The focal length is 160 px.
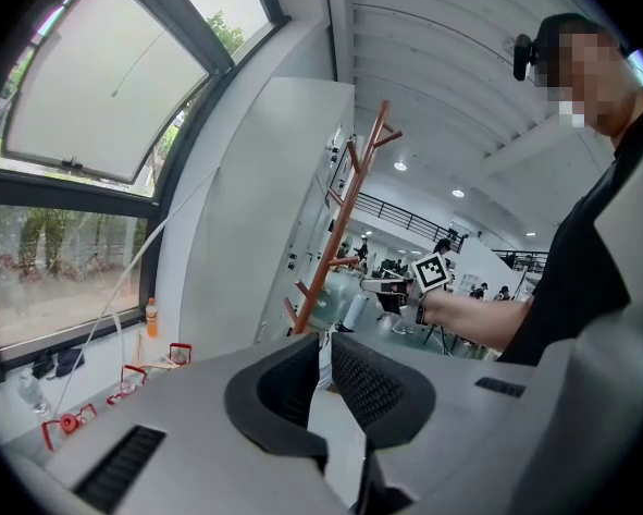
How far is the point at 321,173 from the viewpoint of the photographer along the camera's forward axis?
62.1 cm

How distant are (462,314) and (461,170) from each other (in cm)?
245.6

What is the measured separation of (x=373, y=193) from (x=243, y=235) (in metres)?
4.21

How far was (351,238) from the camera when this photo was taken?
4307 millimetres

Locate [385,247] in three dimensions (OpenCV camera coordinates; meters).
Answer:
(1.710, -0.259, 4.189)

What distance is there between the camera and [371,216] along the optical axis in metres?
4.17

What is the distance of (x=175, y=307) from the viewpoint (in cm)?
68.5

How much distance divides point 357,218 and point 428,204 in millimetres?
2028

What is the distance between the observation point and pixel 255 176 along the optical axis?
0.57m

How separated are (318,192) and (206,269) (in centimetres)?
59.3

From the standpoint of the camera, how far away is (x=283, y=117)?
0.54m

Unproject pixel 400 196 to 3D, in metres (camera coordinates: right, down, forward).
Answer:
(2.146, -1.652, 4.017)

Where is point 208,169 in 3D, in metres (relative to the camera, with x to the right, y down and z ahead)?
(-0.514, -0.397, 0.606)

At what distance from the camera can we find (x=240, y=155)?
57.7 centimetres

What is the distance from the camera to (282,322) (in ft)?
3.53

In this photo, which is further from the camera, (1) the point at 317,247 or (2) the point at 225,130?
(1) the point at 317,247

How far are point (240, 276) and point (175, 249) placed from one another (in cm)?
42.5

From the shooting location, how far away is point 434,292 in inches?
11.47

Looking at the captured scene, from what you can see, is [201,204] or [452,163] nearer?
[201,204]

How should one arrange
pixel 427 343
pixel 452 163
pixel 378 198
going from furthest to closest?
pixel 378 198 → pixel 427 343 → pixel 452 163

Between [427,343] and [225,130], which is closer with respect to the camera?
[225,130]

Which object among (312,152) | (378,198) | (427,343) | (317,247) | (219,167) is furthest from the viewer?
(378,198)

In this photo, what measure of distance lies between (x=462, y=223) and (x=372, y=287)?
5.21 m
